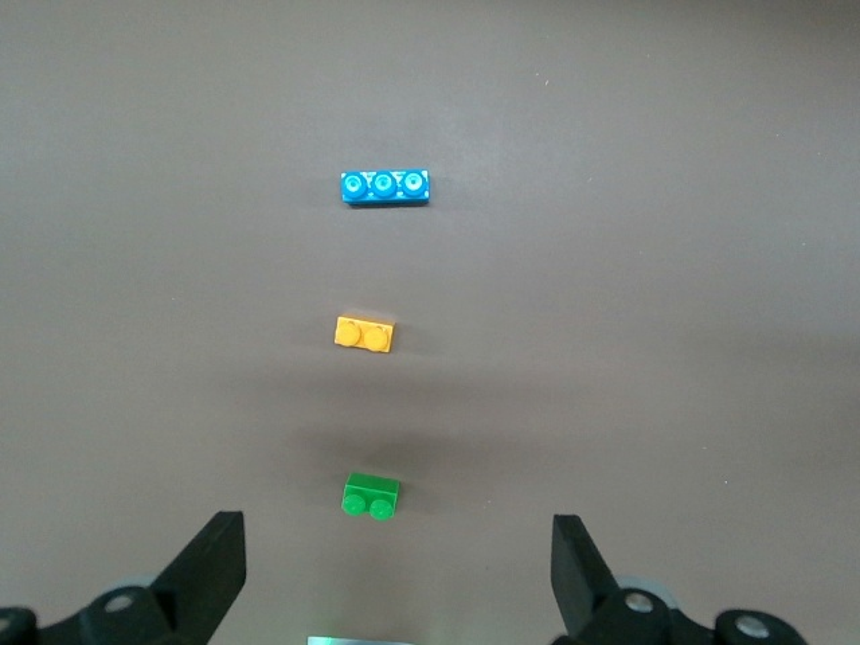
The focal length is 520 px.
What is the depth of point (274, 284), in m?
0.614
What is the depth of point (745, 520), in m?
0.664
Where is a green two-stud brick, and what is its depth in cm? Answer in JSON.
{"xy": [372, 497], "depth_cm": 61.2}
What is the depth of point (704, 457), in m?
0.650
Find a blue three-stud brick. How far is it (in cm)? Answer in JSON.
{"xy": [384, 184], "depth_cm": 55.3}
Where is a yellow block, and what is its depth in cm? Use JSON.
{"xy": [364, 333], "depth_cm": 58.0}
